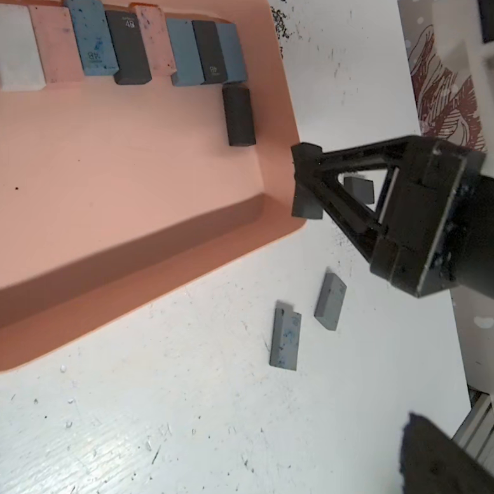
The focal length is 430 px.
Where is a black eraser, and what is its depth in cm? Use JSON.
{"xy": [237, 100], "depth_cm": 34.6}
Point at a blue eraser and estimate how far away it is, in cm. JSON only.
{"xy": [88, 18], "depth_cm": 26.7}
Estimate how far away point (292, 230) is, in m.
0.328
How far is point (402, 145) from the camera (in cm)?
21.1
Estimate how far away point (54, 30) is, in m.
0.252
